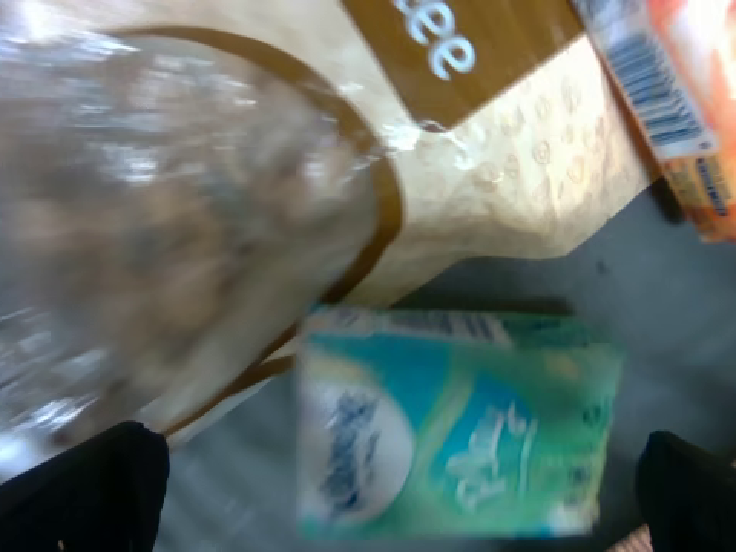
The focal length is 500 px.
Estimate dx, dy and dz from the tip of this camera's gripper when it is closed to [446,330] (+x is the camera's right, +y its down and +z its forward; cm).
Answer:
(1.4, -2.2, 1.8)

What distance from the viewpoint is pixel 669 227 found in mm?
127

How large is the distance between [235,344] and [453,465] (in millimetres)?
57

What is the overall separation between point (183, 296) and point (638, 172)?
0.111 meters

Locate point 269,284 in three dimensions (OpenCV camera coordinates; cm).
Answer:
(-2.2, 0.2, 11.1)

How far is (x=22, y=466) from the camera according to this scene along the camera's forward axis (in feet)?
0.368

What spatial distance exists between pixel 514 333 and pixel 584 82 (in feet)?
0.190

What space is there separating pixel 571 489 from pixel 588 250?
60 millimetres

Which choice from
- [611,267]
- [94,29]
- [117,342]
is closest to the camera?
[94,29]

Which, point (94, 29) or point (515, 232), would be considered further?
point (515, 232)

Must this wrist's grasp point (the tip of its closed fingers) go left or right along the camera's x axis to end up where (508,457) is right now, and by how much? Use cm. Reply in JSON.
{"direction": "right", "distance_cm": 2.8}

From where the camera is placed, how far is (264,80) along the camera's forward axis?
0.304ft

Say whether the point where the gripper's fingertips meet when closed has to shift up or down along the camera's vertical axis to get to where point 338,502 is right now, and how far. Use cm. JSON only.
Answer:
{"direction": "down", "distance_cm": 1.8}

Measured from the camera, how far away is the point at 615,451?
0.458ft

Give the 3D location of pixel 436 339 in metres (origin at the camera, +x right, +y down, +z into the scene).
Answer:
(0.015, 0.014, 0.111)

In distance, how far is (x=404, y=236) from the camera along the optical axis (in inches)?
4.39

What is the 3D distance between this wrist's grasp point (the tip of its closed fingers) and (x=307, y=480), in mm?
29

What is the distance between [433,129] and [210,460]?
106 mm

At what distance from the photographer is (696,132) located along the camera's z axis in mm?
102

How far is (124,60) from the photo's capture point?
3.57 inches

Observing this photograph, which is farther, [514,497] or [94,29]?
[514,497]

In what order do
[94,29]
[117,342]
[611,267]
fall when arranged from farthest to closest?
[611,267]
[117,342]
[94,29]

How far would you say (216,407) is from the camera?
12.7 centimetres

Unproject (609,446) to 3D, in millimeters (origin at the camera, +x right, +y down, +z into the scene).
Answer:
(70, 49, 139)

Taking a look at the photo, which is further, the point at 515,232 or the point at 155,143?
the point at 515,232

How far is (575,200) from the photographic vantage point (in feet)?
0.379
